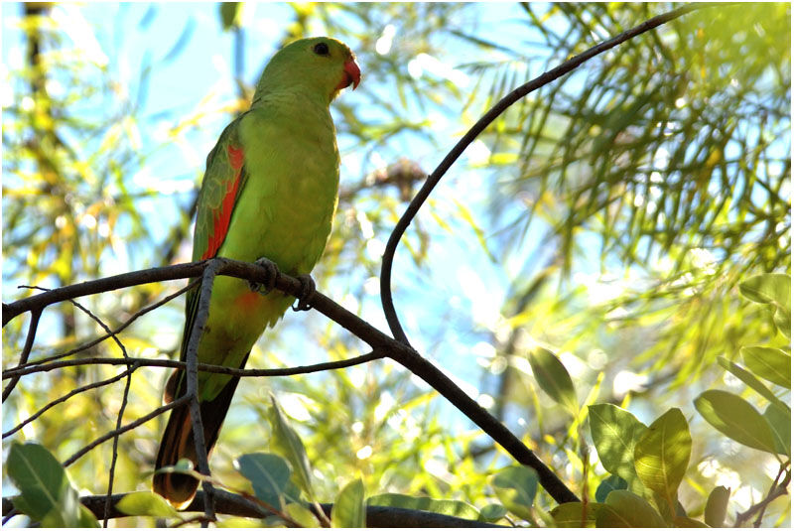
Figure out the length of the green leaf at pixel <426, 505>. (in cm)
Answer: 5.9 centimetres
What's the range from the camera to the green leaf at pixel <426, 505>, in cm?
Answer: 69.2 centimetres
